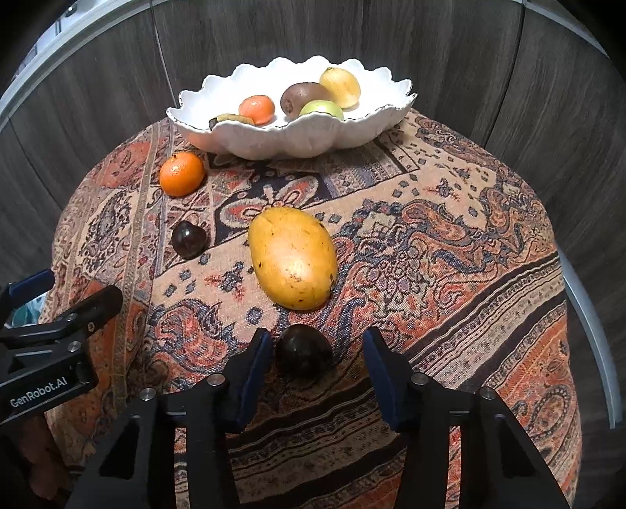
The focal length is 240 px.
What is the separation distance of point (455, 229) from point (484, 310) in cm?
7.3

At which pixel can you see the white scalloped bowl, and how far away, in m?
(297,135), 0.162 m

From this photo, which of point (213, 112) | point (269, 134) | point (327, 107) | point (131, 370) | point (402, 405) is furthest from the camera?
point (213, 112)

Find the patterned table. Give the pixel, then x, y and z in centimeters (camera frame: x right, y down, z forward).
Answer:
(450, 243), at (10.5, -2.0, 16.7)

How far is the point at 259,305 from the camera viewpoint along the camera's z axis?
0.474 ft

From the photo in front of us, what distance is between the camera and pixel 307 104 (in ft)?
0.657

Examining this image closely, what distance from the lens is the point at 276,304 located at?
14.5 centimetres

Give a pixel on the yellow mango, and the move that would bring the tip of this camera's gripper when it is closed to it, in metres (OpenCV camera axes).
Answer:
(294, 257), offset (-0.013, -0.042, -0.005)

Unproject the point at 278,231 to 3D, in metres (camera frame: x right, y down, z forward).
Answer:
(-0.021, -0.021, 0.134)

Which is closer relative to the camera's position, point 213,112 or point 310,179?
point 310,179

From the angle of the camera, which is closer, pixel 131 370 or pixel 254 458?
pixel 254 458

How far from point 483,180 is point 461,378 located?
21.4 centimetres

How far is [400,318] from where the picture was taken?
0.455 ft

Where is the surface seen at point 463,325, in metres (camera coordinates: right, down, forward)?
(0.096, 0.037, 0.133)

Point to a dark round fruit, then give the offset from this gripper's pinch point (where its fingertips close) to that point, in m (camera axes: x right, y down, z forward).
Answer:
(303, 351), offset (-0.007, 0.003, -0.018)

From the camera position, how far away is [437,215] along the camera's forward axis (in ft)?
0.595

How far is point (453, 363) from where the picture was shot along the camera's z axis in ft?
0.396

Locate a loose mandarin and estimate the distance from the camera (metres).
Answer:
(182, 173), 0.183 metres

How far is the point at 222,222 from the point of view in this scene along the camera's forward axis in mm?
184

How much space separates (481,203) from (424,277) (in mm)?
119

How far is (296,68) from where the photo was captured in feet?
0.946

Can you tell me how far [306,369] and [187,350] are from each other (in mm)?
78
